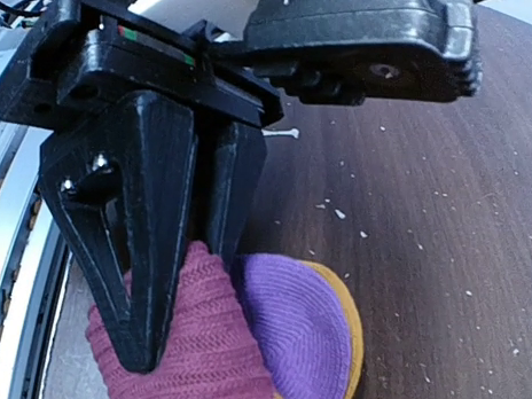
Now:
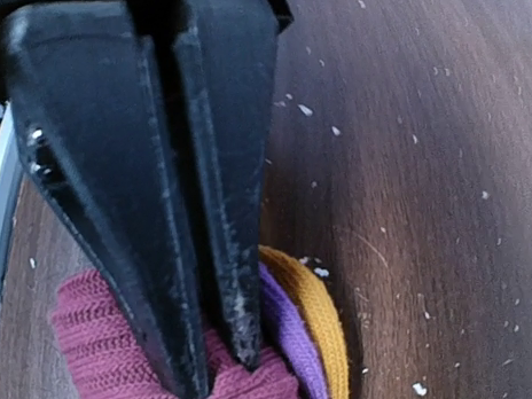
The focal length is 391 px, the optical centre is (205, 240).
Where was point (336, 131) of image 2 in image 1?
[363, 234]
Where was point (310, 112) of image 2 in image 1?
[343, 216]
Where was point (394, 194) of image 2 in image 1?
[405, 288]
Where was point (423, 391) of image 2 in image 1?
out of view
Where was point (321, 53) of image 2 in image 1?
[351, 167]
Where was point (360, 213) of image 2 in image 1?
[381, 301]
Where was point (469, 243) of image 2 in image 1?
[457, 328]
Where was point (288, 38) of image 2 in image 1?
[327, 151]
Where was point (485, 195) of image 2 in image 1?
[469, 293]
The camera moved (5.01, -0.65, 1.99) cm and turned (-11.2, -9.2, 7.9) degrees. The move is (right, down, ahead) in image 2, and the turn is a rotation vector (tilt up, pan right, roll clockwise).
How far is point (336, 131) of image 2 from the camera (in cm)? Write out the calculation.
Match in image 1: (363, 234)
Lens distortion: too large to triangulate
Estimated depth ~ 14.0 cm
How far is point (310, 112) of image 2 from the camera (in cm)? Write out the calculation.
Match in image 1: (343, 216)
Lens distortion: too large to triangulate
Estimated depth ~ 14.5 cm
